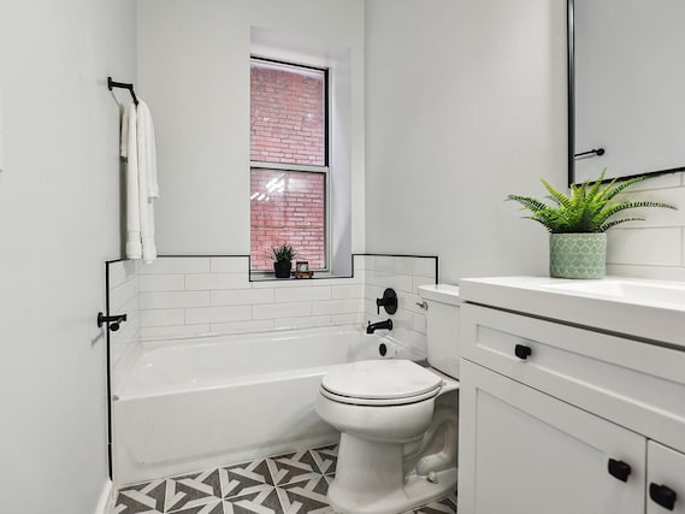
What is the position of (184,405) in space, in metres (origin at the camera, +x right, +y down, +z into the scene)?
(-0.71, 0.66, 1.70)

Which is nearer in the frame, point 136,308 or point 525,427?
point 525,427

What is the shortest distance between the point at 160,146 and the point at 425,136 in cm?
159

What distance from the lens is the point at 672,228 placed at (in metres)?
1.10

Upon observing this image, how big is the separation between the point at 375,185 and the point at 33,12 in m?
2.08

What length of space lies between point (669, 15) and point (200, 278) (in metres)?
2.36

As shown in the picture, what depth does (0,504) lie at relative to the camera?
64 cm

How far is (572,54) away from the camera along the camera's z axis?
136 cm

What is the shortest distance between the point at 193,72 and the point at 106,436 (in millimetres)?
2077

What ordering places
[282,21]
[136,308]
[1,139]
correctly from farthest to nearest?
[282,21]
[136,308]
[1,139]

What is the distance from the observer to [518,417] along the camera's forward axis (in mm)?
1006

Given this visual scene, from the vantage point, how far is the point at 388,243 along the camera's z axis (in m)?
2.52

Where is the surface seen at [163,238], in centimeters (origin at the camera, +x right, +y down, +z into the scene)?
(-111, -11, 235)

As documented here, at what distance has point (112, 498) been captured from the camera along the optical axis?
1.52 meters

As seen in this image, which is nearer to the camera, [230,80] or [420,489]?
[420,489]

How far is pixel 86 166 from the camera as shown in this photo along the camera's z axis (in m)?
1.23

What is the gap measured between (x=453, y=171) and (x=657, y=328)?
1368 millimetres

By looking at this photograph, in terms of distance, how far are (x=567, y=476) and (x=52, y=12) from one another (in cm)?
163

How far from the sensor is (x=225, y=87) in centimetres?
248

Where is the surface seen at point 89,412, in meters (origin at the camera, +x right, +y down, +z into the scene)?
(-0.84, 0.51, 1.25)

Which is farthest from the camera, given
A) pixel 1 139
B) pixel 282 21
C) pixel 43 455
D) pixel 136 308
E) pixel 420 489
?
pixel 282 21

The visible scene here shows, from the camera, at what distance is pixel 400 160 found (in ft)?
7.84

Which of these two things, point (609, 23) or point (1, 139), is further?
point (609, 23)
